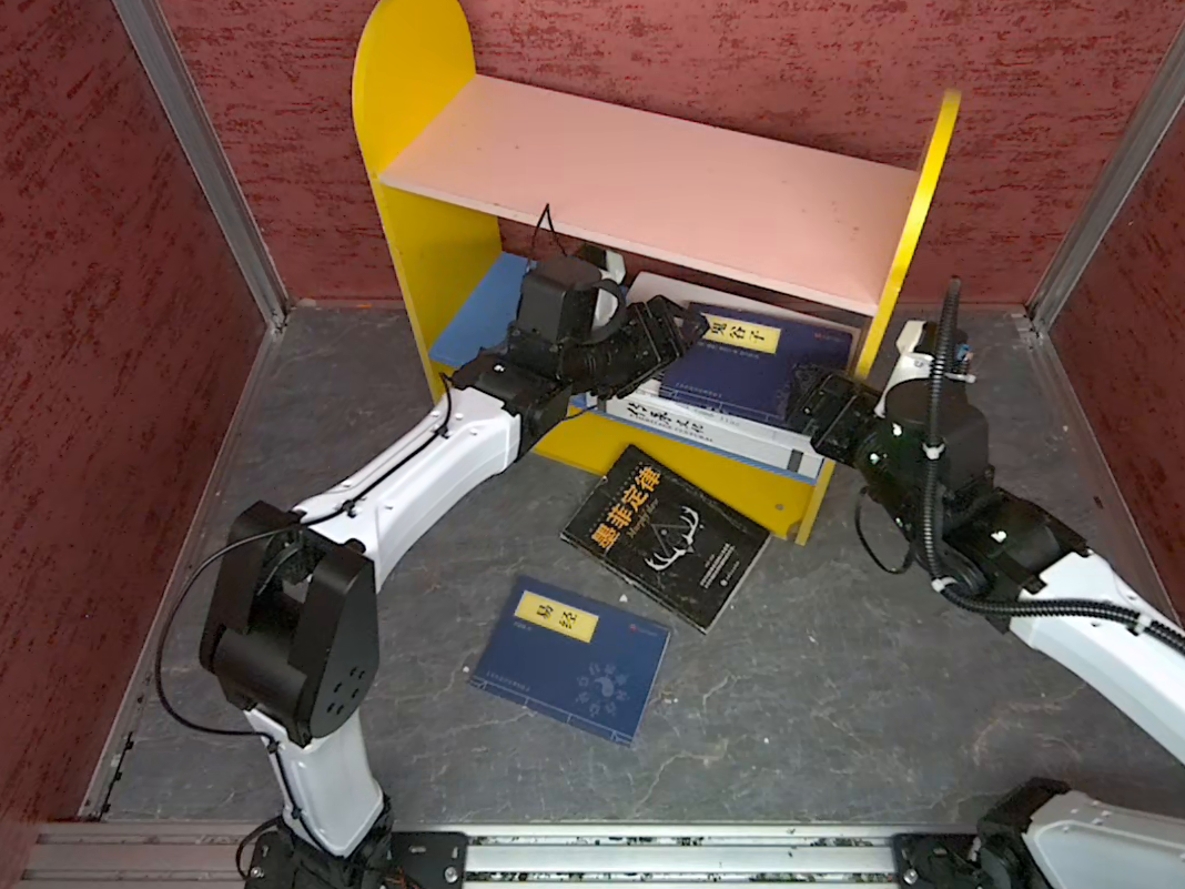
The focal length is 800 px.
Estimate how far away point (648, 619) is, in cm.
91.8
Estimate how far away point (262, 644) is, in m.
0.489
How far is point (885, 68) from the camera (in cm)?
97.7
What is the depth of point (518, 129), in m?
0.849
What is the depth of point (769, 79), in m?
0.989
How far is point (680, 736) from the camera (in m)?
0.837
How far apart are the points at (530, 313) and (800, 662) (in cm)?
51.2
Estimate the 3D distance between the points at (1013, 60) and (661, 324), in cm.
59.1
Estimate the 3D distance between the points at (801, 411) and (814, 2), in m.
0.508
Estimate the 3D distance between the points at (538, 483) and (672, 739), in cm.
35.8
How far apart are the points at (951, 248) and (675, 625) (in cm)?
70.4
